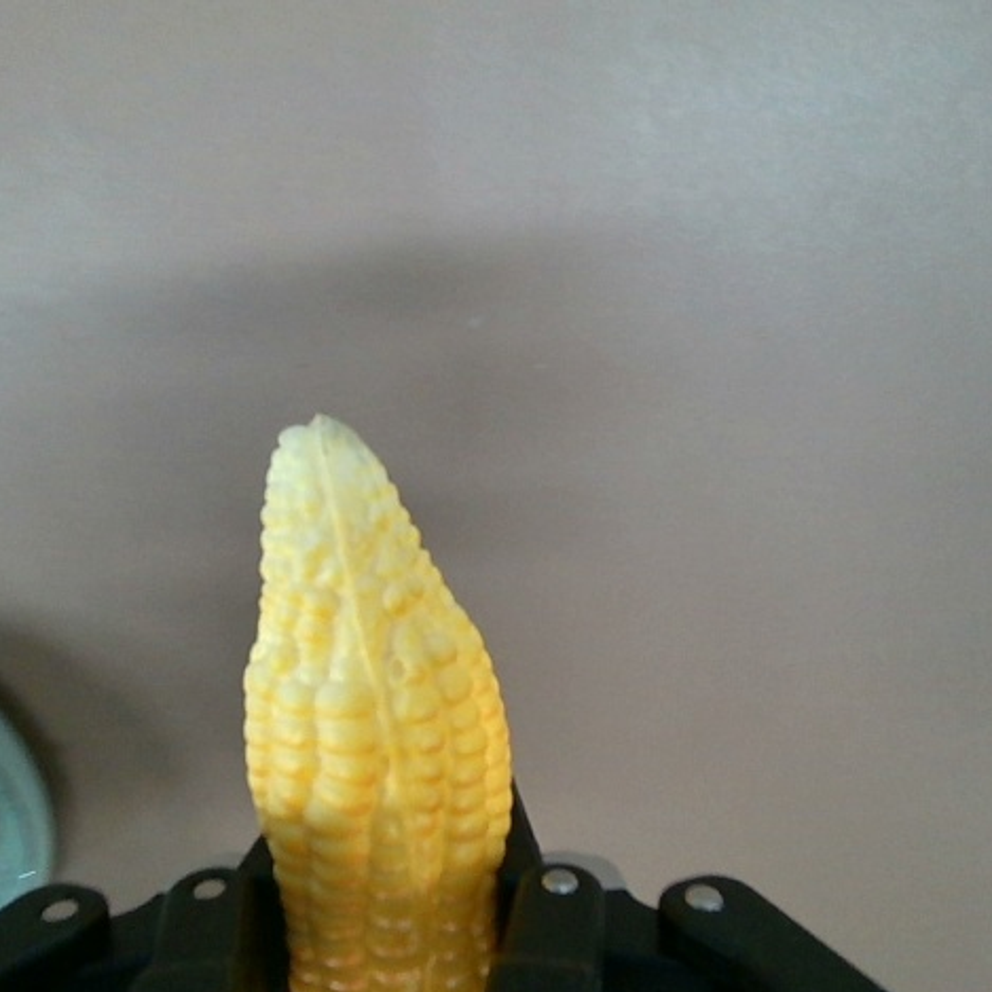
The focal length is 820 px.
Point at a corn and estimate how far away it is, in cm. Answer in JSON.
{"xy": [379, 770], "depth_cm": 11.4}
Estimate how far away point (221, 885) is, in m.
0.116
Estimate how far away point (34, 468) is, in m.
0.405
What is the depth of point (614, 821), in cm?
43.3
